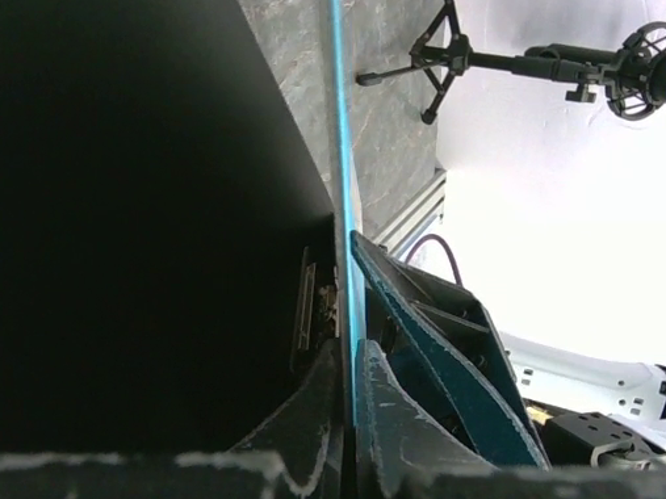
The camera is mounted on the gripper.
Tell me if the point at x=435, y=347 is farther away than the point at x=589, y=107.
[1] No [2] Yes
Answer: [1] No
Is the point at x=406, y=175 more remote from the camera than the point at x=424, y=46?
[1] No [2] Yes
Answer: [2] Yes
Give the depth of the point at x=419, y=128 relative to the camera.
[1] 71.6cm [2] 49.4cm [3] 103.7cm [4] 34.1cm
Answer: [1] 71.6cm
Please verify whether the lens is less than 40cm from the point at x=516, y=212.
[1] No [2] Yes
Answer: [1] No
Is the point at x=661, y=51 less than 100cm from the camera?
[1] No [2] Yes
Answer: [2] Yes
